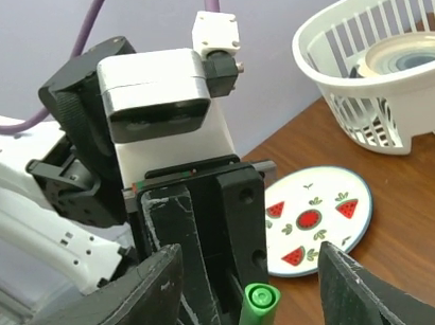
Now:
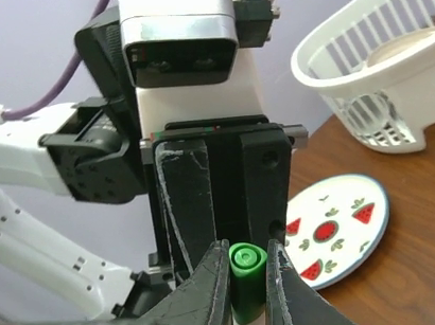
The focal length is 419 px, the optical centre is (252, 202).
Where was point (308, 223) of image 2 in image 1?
[291, 208]
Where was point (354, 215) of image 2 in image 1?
[338, 208]
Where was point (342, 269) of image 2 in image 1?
hidden
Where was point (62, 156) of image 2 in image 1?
moved
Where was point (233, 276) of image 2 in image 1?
moved
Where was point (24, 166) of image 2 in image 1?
moved
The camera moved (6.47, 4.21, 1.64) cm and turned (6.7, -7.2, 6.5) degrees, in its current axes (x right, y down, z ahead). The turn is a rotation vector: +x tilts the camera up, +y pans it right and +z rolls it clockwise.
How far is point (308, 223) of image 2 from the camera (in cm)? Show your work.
In image 1: (291, 208)
Lens distortion: small
Without the rotation = (291, 208) rotated by (-6.7, 7.2, -6.5) degrees = (349, 250)
Disparity in x = 349 - 308 = 41 px
Pixels from centre = 349 - 252 = 97 px
Depth = (focal length · move right - pixels from centre · move ahead) / disparity = (419 · 6.47 - 97 · 1.64) / 41 = (2710.93 - 159.08) / 41 = 2551.85 / 41 = 62.2 cm
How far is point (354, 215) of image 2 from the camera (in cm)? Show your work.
In image 1: (338, 208)
Lens distortion: small
Without the rotation = (338, 208) rotated by (-6.7, 7.2, -6.5) degrees = (398, 245)
Disparity in x = 398 - 354 = 44 px
Pixels from centre = 398 - 252 = 146 px
Depth = (focal length · move right - pixels from centre · move ahead) / disparity = (419 · 6.47 - 146 · 1.64) / 44 = (2710.93 - 239.44) / 44 = 2471.49 / 44 = 56.2 cm
